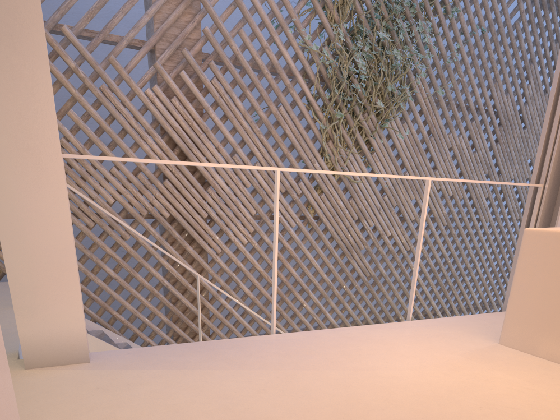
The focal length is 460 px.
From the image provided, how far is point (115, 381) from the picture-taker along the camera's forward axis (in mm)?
1009

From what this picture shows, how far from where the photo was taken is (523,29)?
164 inches

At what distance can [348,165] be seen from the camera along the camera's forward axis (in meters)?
3.33

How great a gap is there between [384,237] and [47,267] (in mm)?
2764

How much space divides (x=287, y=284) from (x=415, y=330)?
5.23ft

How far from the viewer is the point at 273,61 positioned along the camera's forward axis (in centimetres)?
301

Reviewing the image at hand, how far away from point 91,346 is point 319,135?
191 cm

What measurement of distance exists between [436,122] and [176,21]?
1.88 m

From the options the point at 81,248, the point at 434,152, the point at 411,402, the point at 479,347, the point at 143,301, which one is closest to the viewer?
the point at 411,402

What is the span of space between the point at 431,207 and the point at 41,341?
3216 mm

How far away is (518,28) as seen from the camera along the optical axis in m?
4.09

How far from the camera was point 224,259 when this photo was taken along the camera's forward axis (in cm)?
445

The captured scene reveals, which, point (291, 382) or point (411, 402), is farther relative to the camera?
point (291, 382)

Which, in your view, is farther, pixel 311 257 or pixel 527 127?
pixel 527 127

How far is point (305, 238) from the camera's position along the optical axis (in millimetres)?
3242

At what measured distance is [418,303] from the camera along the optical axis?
551cm

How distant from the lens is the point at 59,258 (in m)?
1.11

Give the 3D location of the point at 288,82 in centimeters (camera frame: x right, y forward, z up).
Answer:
(5, 306, 66)

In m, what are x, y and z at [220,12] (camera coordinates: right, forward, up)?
(-0.46, 4.42, 1.41)

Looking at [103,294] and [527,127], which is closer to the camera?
[103,294]

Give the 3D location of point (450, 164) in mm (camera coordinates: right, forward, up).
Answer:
(1281, 3851, 307)

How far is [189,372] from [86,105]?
5.75 feet

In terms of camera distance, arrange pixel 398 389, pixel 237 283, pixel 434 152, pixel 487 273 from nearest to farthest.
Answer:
pixel 398 389 → pixel 237 283 → pixel 434 152 → pixel 487 273
